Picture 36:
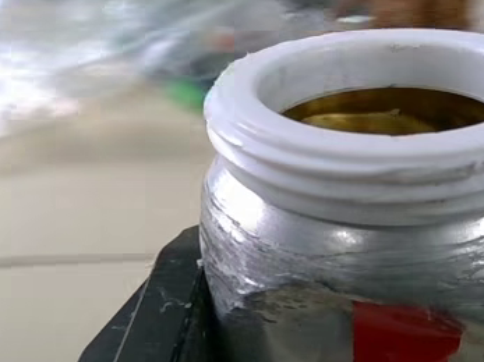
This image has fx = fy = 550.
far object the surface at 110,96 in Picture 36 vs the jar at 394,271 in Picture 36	The surface at 110,96 in Picture 36.
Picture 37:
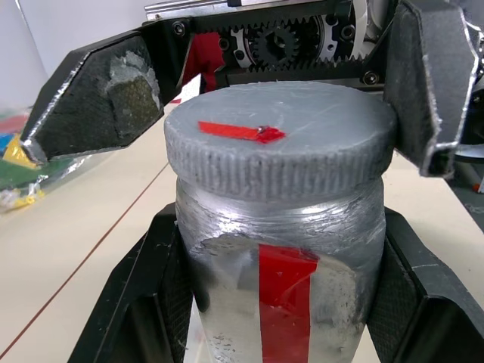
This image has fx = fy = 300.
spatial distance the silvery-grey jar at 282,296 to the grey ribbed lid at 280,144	3.2cm.
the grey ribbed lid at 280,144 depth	5.3cm.
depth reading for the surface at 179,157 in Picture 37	5.8cm.
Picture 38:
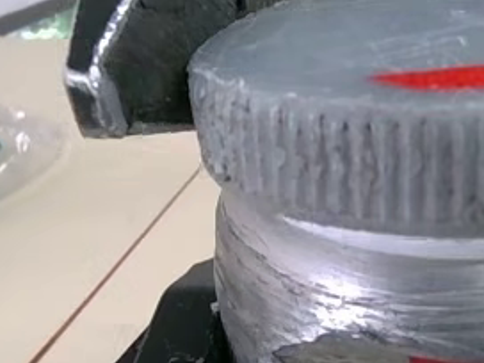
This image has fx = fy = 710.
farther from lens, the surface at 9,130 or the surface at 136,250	The surface at 9,130.
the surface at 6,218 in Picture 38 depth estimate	43.3cm.
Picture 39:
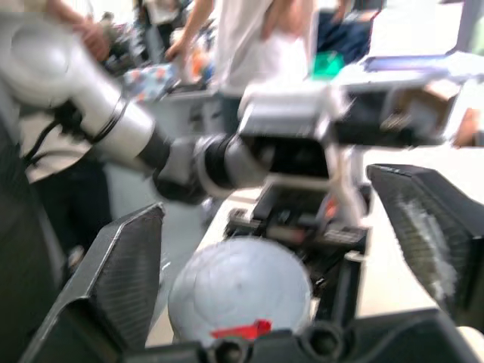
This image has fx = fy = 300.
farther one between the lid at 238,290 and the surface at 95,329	The lid at 238,290.
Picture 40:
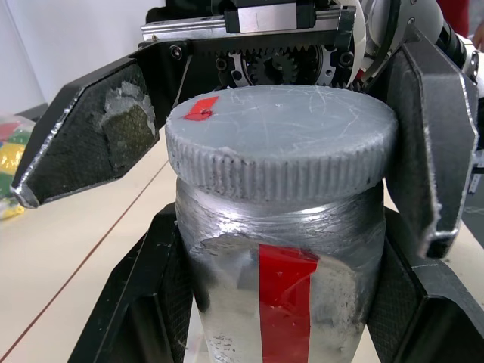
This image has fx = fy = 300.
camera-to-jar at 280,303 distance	6.4cm.
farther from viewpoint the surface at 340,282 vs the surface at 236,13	The surface at 236,13.
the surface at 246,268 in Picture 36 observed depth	6.2cm.
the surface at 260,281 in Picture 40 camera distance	6.2cm.
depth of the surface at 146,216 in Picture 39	9.3cm.
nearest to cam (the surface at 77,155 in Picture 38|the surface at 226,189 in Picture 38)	The surface at 226,189 in Picture 38.
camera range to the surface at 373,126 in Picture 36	7.4cm.
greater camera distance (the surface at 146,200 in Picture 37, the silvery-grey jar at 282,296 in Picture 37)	The surface at 146,200 in Picture 37.
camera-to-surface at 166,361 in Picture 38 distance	6.9cm.
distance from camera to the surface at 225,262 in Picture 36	6.5cm.
